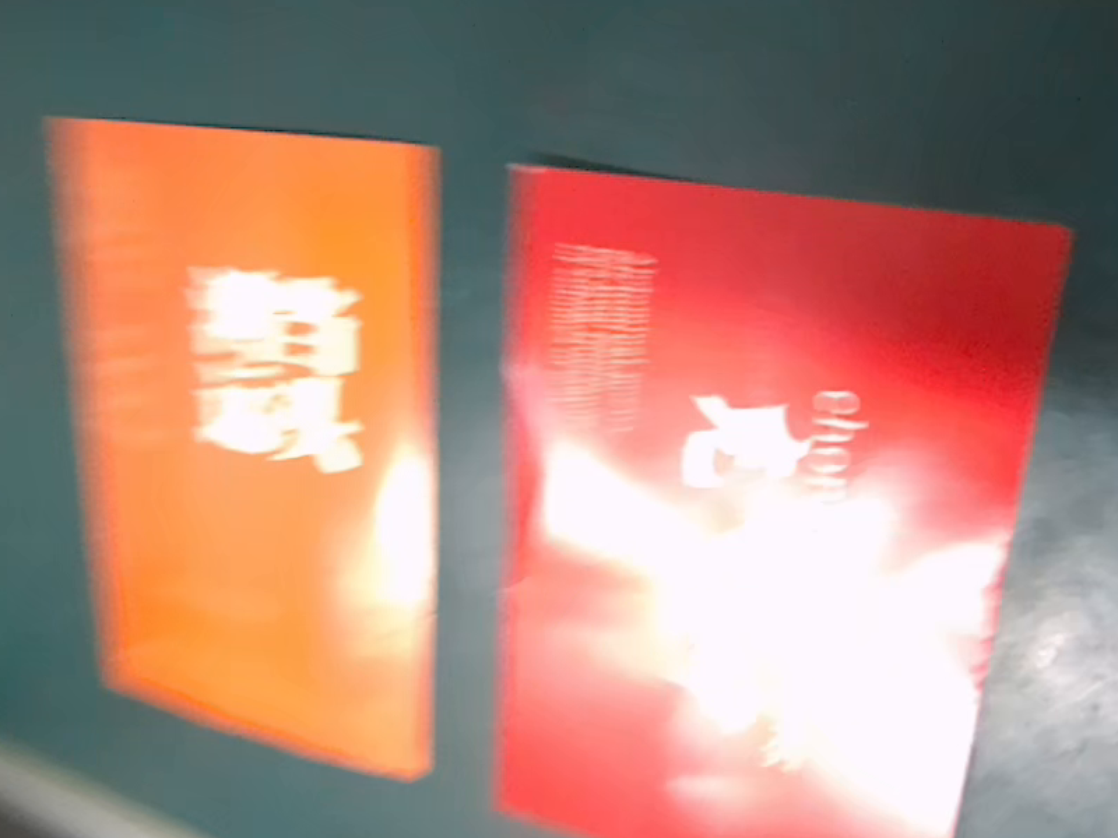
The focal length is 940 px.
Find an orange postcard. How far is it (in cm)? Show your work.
Pixel: (239, 247)
Edges: (243, 131), (243, 733)
Span in pixels = 733 − 131 = 602 px
True span ≈ 15.0 cm
Distance from the camera = focal length × true span ÷ span in pixels = 940 × 15.0 ÷ 602 = 23.4 cm
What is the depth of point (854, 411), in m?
0.18
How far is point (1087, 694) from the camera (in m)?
0.18
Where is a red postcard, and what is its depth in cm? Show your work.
Pixel: (770, 358)
Edges: (511, 541), (997, 600)
Span in pixels = √((997 − 511)² + (600 − 541)²) = 490 px
True span ≈ 10.3 cm
Distance from the camera = focal length × true span ÷ span in pixels = 940 × 10.3 ÷ 490 = 19.8 cm
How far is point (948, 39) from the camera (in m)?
0.17
